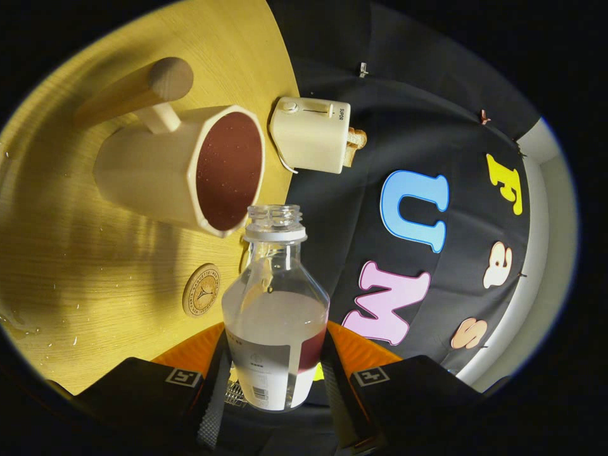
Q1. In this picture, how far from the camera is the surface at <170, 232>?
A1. 17.9 cm, roughly.

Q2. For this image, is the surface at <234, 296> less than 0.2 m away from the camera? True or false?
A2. True.

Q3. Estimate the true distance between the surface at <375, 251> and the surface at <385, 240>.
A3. Roughly 5.6 cm.

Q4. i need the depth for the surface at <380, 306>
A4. It's about 66.9 cm away.

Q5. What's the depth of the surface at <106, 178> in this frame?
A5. The depth is 7.9 cm.

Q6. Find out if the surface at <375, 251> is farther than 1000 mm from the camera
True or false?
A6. False.

